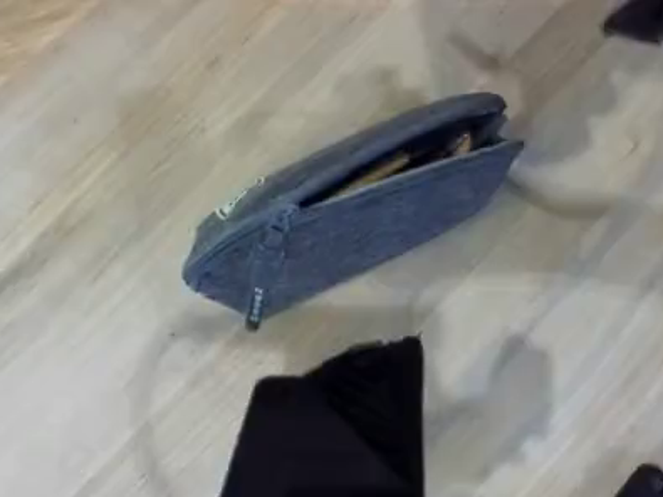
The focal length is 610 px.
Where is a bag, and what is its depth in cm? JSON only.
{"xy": [331, 217], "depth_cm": 35.4}
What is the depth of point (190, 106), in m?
0.43
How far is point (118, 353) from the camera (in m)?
0.41
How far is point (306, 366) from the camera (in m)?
0.43
